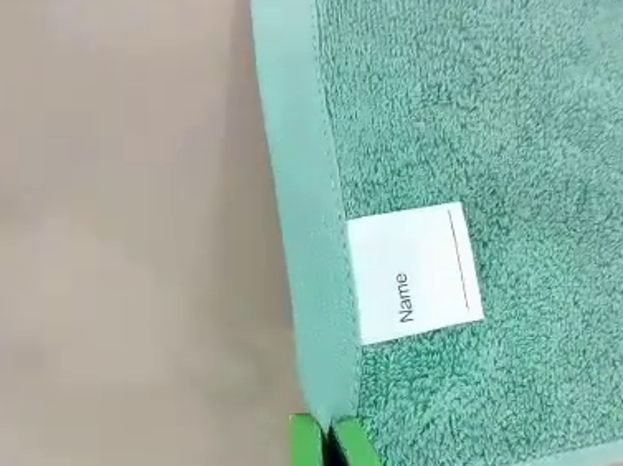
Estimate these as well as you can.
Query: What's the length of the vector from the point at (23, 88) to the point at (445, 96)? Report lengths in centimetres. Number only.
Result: 13.6
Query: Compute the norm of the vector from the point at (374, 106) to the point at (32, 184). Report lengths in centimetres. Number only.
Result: 11.6
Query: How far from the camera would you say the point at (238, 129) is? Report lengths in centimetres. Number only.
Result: 18.2
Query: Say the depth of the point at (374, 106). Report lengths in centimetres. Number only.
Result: 17.1
